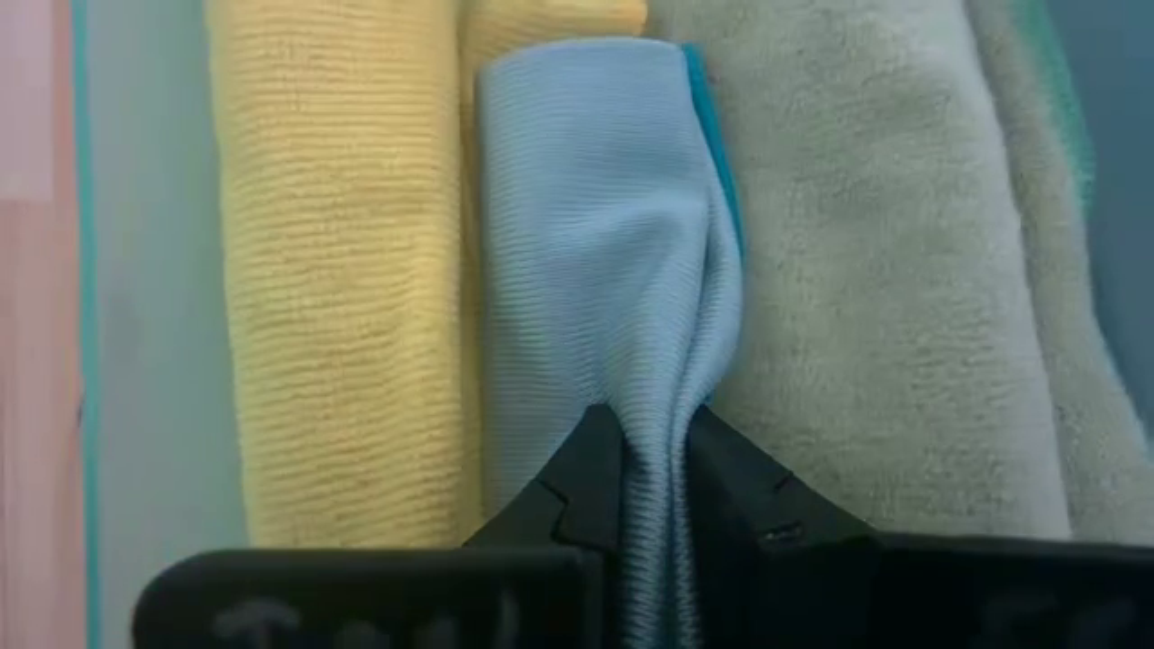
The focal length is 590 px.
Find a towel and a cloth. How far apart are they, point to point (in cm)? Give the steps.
Towel: pixel (334, 71), depth ~ 11.1 cm
Cloth: pixel (610, 240), depth ~ 10.7 cm
Gap across the image ~ 6.2 cm
Depth gap = 11.1 - 10.7 = 0.4 cm
Straight-line distance = sqrt(gap across the image**2 + depth gap**2) = sqrt(6.2**2 + 0.4**2) = 6.2 cm
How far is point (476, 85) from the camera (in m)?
0.123
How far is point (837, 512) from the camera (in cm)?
6.6
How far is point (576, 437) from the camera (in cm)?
8.9
